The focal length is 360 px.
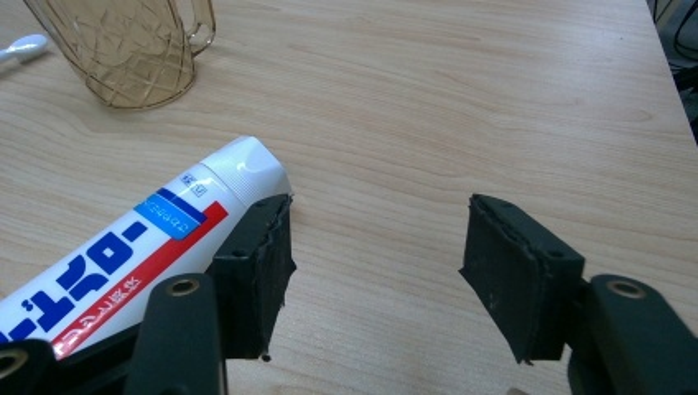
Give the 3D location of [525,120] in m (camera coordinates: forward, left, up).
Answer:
(0.227, -0.113, 0.048)

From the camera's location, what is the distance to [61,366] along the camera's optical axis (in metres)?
0.061

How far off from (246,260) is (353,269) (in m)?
0.099

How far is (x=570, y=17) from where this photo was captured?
0.308m

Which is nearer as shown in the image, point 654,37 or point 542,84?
point 542,84

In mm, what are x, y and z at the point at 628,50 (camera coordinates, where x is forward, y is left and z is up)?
(276, -217, 114)

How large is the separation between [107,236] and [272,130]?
11.1 centimetres

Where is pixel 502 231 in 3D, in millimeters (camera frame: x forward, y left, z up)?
(86, -37, -8)

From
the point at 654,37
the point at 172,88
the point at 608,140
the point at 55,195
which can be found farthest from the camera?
the point at 654,37

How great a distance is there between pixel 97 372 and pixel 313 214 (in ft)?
0.408

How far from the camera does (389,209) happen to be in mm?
185

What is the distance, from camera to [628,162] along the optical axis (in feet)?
0.670

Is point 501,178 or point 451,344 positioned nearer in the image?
point 451,344

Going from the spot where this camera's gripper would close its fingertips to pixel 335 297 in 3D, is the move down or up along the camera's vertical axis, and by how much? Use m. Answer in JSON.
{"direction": "down", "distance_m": 0.037}

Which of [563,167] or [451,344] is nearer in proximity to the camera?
[451,344]

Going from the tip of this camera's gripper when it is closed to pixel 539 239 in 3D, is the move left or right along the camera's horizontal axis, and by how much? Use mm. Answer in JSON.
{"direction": "right", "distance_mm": 33}

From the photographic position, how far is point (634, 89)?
0.805ft

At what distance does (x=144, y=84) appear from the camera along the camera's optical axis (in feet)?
0.743

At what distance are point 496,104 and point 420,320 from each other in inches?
6.22

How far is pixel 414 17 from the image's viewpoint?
1.019 ft

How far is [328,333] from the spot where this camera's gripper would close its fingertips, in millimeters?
63

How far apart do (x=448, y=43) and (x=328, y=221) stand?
19.2cm

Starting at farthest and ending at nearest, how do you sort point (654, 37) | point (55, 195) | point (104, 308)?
point (654, 37) → point (55, 195) → point (104, 308)

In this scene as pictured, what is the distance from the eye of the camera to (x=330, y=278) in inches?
6.37

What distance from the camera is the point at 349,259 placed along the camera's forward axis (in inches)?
6.61

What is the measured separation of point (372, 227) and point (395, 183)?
3.2cm

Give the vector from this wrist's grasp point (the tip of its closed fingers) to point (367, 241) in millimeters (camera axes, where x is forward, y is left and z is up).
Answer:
(61, -1, -15)
